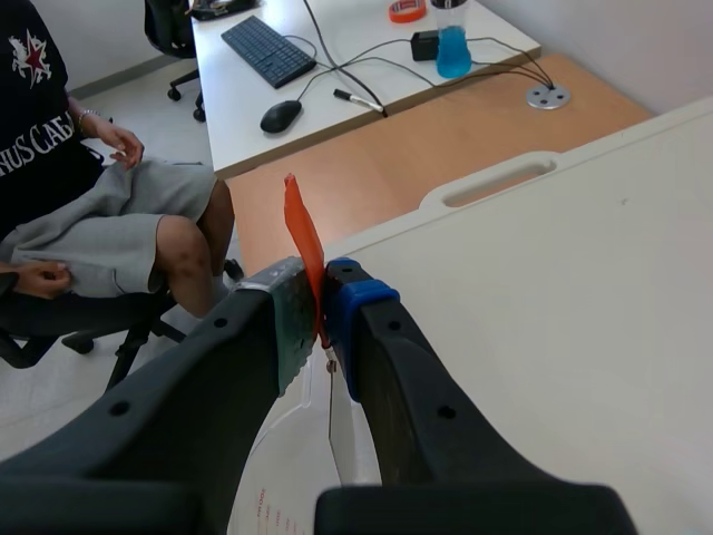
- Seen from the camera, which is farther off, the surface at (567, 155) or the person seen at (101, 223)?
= person seen at (101, 223)
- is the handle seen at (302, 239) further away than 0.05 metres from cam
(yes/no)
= yes
